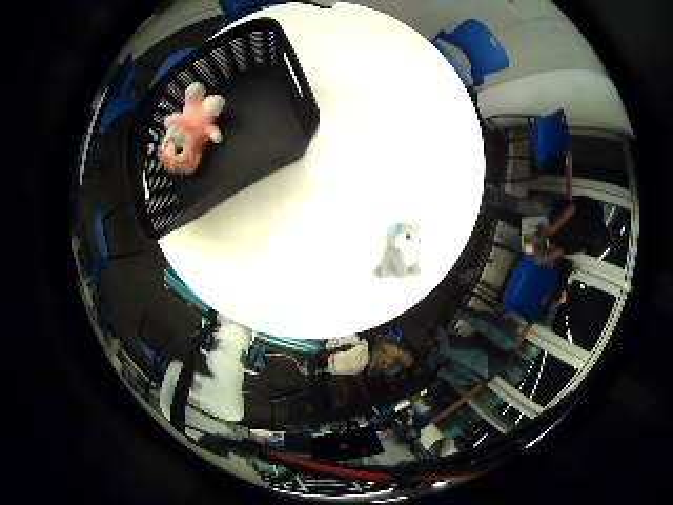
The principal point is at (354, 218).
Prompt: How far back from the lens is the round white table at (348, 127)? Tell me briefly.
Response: About 32.2 cm from the camera.

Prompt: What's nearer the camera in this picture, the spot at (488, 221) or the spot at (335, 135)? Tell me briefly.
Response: That's the spot at (335, 135).

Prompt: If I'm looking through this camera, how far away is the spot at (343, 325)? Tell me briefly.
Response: 39.2 cm from the camera.

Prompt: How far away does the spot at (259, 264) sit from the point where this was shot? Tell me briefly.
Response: Around 30.5 cm.

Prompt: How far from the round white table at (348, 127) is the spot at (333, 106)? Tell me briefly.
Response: Straight line: 6.0 cm.

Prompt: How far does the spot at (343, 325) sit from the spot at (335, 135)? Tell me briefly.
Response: Around 49.6 cm.

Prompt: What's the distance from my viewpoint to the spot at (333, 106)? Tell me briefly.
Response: It's roughly 30.4 cm from the lens.

